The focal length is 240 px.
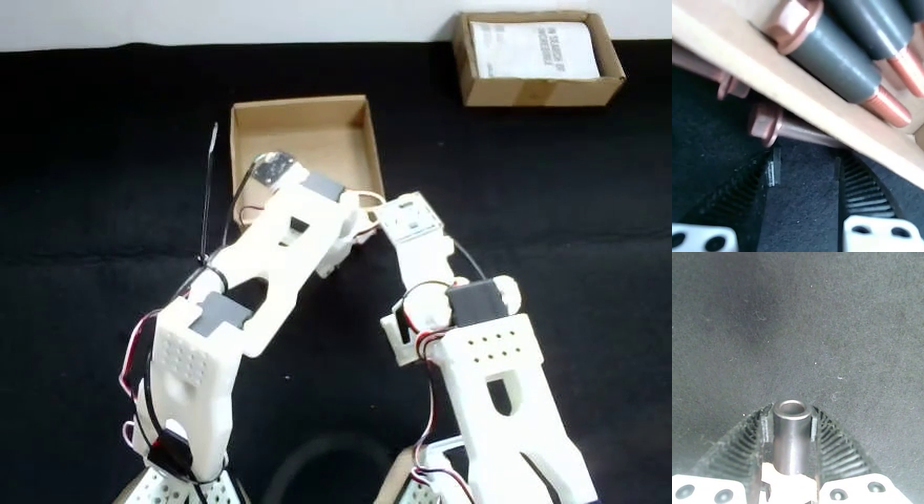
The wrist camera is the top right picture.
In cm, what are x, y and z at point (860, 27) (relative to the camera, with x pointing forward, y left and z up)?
(8.4, -2.2, 3.5)

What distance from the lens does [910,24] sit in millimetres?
89

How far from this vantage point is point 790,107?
69 millimetres

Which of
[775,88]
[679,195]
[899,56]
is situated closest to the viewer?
[775,88]

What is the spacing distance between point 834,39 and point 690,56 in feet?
0.183

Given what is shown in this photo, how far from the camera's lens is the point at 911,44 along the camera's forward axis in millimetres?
112

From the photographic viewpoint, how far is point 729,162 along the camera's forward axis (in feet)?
0.413

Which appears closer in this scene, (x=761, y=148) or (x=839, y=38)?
(x=839, y=38)

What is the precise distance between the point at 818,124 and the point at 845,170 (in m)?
0.041

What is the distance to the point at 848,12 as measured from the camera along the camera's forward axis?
81 millimetres

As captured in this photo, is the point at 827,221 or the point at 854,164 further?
the point at 827,221

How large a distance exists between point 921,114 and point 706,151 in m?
0.117

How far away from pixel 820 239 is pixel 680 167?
0.311 ft

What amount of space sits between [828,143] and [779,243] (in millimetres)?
76

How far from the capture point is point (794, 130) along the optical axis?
11.0 centimetres

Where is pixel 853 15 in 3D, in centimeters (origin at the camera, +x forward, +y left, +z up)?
(8.1, -1.9, 3.8)

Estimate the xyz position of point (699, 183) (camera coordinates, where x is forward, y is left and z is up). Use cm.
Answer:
(12.9, 5.3, -3.1)

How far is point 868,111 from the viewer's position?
11.4 cm

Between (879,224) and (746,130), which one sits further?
(746,130)

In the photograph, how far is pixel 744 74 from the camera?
2.47 inches

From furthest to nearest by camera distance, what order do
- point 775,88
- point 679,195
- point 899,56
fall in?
point 679,195 > point 899,56 > point 775,88

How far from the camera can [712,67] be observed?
96 millimetres

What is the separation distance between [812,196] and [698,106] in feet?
0.259
